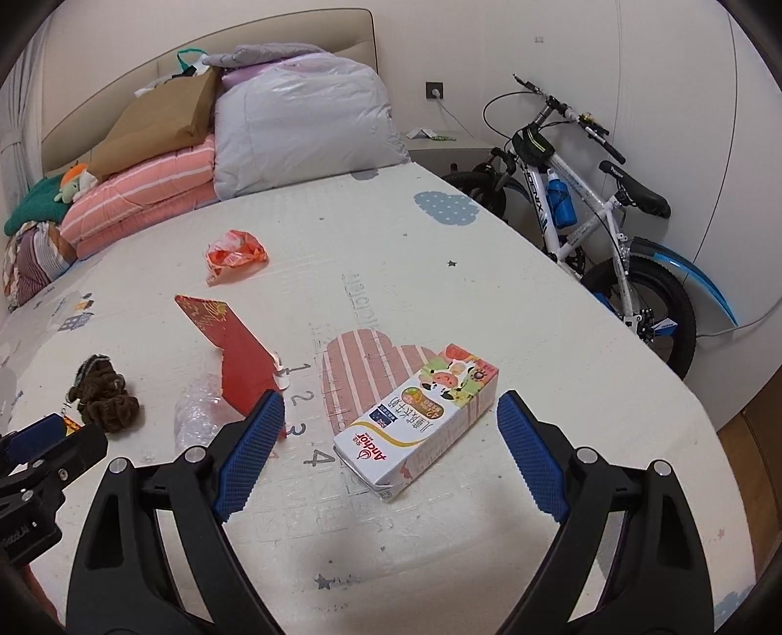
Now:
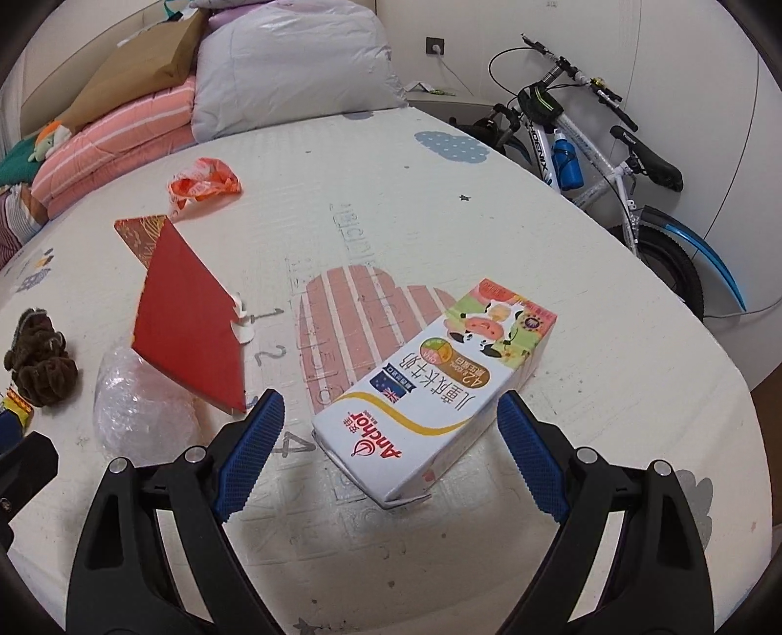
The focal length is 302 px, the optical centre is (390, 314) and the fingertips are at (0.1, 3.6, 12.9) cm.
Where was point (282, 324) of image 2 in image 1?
[309, 375]
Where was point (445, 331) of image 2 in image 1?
[418, 383]
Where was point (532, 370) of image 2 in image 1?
[483, 407]
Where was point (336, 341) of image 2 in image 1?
[349, 388]
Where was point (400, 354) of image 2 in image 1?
[390, 397]
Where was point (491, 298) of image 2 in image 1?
[453, 358]
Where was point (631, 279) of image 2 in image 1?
[592, 325]
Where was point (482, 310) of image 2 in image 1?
[446, 367]
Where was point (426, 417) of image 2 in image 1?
[402, 436]
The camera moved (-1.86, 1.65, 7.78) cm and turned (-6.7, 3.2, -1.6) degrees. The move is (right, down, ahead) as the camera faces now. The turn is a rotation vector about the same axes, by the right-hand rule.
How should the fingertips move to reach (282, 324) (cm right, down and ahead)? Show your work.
Match in image 1: (309, 375)
Lens distortion: too large to triangulate
Estimated depth ~ 19.2 cm
Right of the camera ~ -7.2 cm
Down from the camera ~ 0.6 cm
From the fingertips = (right, down, depth) - fingertips = (-7.2, 0.6, 19.2) - (0.1, 3.6, 12.9) = (-7.3, -3.0, 6.3) cm
Between the fingers? no
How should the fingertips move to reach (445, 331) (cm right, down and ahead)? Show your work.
Match in image 1: (418, 383)
Lens distortion: small
Corrected for the turn = (418, 383) rotated by (6.7, -3.2, 1.6) degrees = (399, 347)
Shift in x = 399 - 445 = -46 px
Pixels from centre = 399 - 390 = 9 px
Depth = (focal length * move right - pixels from centre * move ahead) / shift = (302 * (-1.86) - 9 * 7.78) / (-46) = (-561.72 - 70.02) / (-46) = -631.74 / (-46) = 13.7 cm
Right of the camera = (x - centre x) * depth / focal length = (445 - 390) * 13.7 / 302 = 2.5 cm
Down from the camera = (y - centre y) * depth / focal length = (331 - 314) * 13.7 / 302 = 0.8 cm
From the fingertips = (right, down, depth) - fingertips = (2.5, 0.8, 13.7) - (0.1, 3.6, 12.9) = (2.4, -2.8, 0.8) cm
Between the fingers? no
